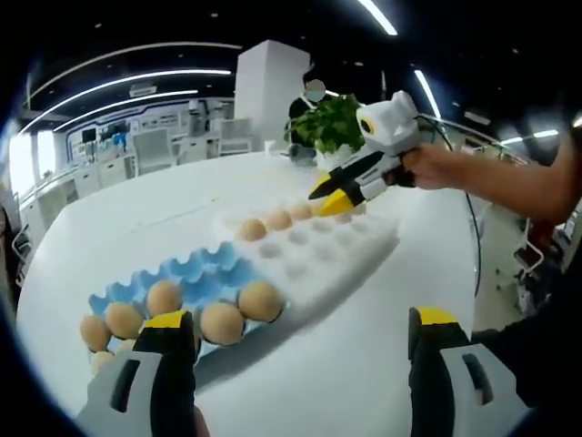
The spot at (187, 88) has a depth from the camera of 385.7cm.
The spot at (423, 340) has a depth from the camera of 6.2cm.
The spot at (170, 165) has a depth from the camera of 155.2cm.
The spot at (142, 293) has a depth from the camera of 15.1cm.
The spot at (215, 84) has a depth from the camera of 408.8cm.
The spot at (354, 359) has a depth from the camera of 15.5cm.
